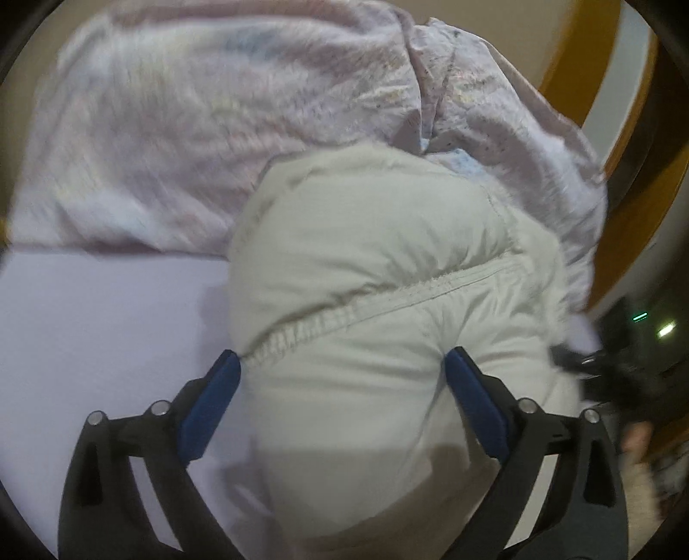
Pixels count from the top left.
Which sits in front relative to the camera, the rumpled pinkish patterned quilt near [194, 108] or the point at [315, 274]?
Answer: point at [315, 274]
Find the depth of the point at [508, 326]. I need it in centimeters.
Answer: 12.8
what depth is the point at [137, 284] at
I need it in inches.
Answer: 7.8
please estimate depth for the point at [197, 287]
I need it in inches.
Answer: 8.7
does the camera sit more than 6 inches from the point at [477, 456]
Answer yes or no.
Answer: No
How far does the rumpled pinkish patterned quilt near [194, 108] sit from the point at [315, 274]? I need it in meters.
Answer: 0.204
